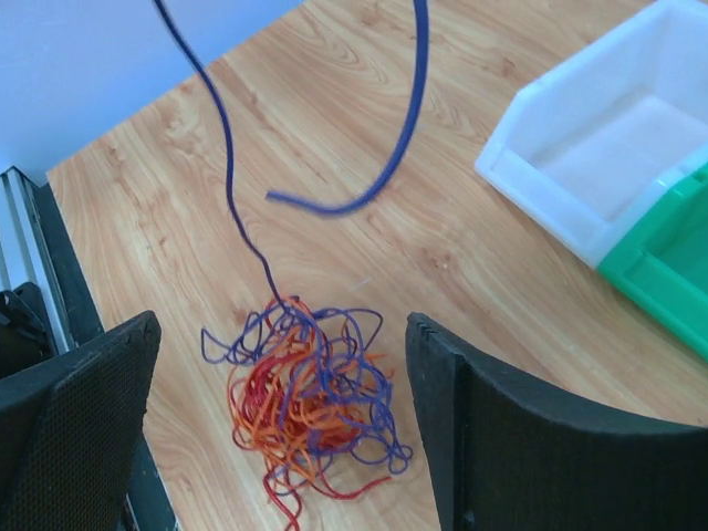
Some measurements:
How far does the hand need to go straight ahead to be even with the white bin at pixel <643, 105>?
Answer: approximately 27.8 centimetres
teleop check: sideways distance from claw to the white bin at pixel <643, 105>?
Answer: 29.3 centimetres right
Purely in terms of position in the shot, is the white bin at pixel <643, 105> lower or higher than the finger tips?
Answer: higher
